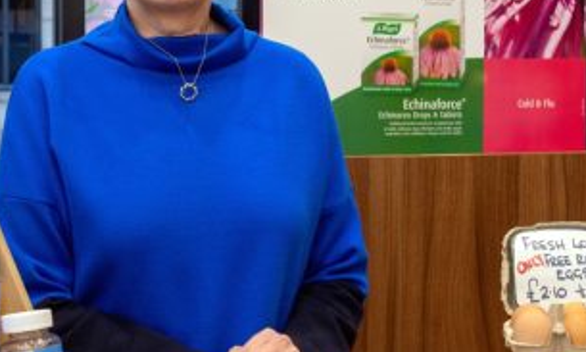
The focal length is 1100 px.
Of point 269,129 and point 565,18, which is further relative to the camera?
point 565,18

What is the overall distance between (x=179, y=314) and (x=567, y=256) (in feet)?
1.87

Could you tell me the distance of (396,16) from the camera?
3.27 m

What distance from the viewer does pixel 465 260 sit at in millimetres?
3146

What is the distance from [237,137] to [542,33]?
78.1 inches

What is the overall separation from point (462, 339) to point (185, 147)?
1.72 meters

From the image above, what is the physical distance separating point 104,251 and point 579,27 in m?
2.28

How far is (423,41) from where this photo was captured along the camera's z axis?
3303mm

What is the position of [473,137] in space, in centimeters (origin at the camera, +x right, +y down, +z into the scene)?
(55, -12, 339)

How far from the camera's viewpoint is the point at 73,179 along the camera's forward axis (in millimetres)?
1599

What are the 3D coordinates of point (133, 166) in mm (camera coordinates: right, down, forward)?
(-237, -14, 1622)

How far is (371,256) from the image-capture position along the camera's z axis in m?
3.06

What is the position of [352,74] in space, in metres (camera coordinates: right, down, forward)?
(0.17, -0.30, 3.24)

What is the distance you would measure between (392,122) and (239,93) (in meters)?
1.62

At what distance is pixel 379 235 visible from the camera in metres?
3.06

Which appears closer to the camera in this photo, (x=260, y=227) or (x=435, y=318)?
(x=260, y=227)

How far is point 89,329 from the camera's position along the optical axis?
1.58 meters

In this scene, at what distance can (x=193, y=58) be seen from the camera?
66.7 inches

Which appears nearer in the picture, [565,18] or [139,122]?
[139,122]

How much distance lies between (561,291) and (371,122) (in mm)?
1791

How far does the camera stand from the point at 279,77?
176 cm
